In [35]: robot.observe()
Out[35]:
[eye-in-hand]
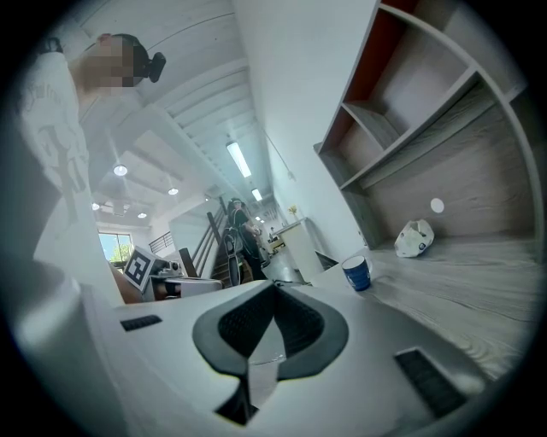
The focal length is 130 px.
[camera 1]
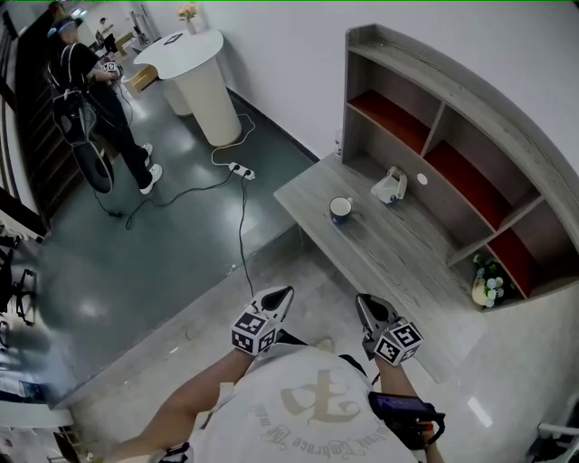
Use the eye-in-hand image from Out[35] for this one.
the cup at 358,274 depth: 32.2cm
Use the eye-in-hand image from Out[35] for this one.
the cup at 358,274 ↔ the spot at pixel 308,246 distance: 126.7cm
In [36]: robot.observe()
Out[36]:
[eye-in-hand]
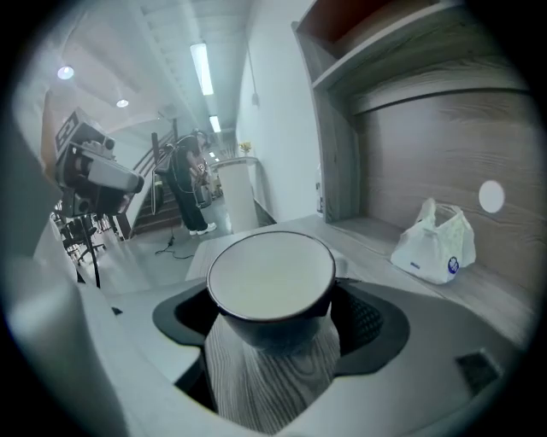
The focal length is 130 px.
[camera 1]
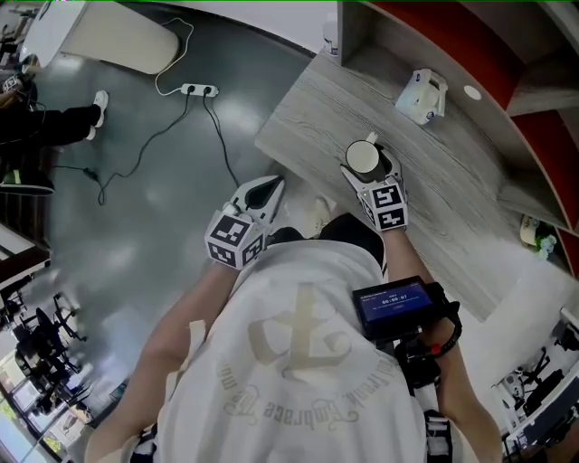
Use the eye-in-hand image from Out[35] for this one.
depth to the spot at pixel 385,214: 51.2cm
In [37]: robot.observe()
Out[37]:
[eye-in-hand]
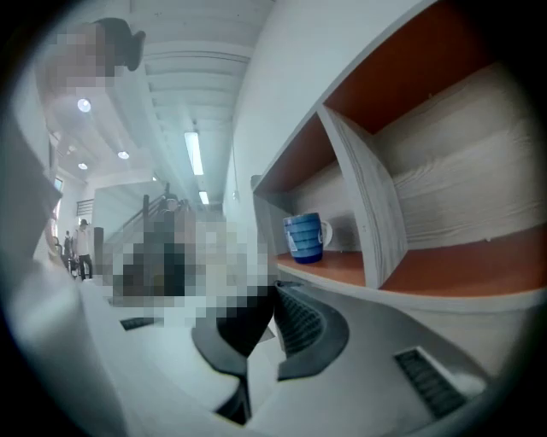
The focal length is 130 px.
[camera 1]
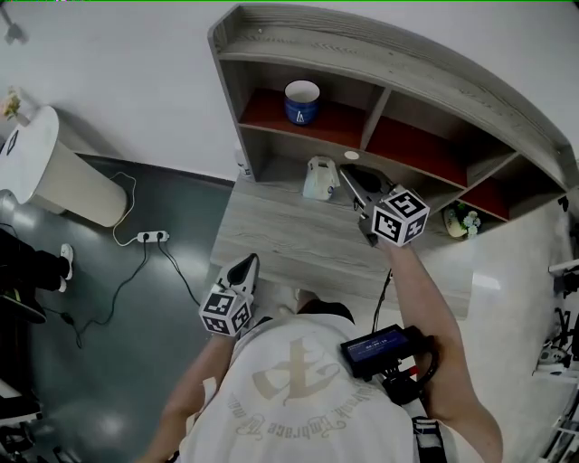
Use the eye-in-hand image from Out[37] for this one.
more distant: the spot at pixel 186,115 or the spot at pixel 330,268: the spot at pixel 186,115
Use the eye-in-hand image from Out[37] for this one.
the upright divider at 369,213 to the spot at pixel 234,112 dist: 224.5cm
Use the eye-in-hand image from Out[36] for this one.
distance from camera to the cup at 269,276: 10.0cm
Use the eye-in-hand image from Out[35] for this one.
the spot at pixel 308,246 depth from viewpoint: 155.9cm
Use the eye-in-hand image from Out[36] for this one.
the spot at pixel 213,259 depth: 23.8cm
